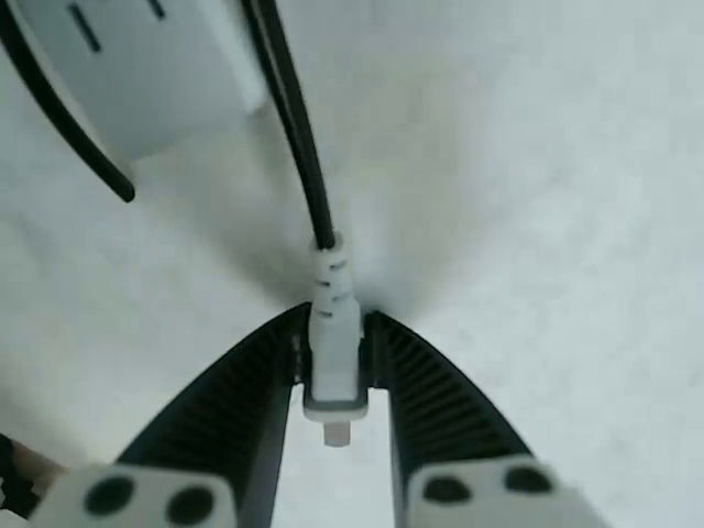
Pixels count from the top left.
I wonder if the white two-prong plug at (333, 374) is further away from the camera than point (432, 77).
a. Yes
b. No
a. Yes
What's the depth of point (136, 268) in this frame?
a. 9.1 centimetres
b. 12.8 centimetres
b. 12.8 centimetres
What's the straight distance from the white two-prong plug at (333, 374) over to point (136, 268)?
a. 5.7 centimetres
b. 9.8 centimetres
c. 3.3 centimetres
a. 5.7 centimetres
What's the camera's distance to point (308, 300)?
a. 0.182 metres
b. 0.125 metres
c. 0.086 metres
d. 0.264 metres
b. 0.125 metres
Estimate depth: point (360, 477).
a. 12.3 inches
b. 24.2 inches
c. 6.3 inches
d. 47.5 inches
c. 6.3 inches
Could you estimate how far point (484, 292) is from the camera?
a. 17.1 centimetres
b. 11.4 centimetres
b. 11.4 centimetres
